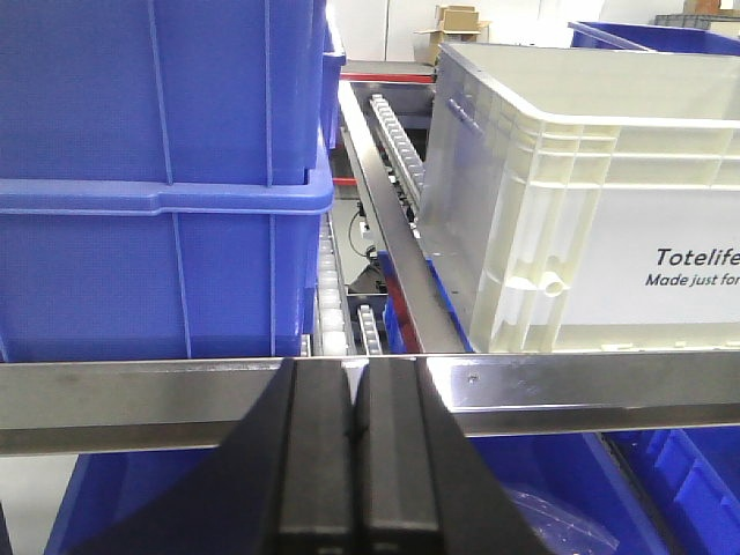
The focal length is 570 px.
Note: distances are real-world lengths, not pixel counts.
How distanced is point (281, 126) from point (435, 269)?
30.6 cm

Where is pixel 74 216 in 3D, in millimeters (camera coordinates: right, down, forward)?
(-189, -23, 394)

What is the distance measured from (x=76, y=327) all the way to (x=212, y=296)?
104 millimetres

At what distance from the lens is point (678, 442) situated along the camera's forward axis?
38.03 inches

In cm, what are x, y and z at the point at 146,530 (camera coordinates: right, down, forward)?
(-2.3, 3.1, 6.5)

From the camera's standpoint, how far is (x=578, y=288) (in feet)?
1.59

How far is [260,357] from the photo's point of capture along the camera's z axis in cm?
49.1

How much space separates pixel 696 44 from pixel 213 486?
1.49m

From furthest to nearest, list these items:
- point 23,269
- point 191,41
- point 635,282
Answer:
point 635,282 → point 23,269 → point 191,41

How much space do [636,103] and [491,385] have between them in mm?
396

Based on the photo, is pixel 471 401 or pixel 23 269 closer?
pixel 23 269

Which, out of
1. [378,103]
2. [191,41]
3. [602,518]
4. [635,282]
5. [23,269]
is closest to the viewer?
[191,41]

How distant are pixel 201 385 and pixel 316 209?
0.20 m

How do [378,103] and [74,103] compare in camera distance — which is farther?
[378,103]

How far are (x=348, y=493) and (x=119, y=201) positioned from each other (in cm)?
34.1

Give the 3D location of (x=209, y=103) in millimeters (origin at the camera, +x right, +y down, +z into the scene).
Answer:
(-93, -94, 372)

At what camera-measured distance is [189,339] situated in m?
0.47

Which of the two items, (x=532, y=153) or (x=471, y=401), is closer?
(x=532, y=153)

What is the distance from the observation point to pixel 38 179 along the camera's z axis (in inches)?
15.19

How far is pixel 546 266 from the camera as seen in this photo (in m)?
0.47

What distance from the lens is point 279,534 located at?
7.1cm

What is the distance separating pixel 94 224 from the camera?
39.9 cm

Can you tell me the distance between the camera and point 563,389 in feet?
1.72
